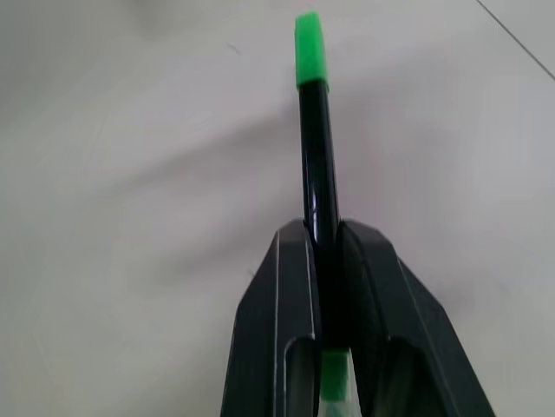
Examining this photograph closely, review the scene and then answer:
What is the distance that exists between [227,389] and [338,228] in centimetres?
4.8

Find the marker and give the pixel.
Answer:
[318,156]

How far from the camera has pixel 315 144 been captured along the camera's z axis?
0.10 metres

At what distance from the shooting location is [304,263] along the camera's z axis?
0.228 feet

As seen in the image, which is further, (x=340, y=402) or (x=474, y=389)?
(x=340, y=402)

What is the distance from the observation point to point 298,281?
2.58 inches

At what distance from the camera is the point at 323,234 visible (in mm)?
87

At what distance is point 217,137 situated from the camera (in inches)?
6.23

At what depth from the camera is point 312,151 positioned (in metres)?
0.10

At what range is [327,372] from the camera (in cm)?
7.7

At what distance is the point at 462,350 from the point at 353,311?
0.02 metres

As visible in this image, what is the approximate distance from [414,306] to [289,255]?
0.03m

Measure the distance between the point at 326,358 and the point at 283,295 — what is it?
2.5 cm

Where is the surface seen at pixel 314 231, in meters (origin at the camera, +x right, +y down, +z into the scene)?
(0.011, 0.006, 0.088)

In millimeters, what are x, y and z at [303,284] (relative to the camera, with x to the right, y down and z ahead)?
(6, 14, 65)

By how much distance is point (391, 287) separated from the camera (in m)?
0.06
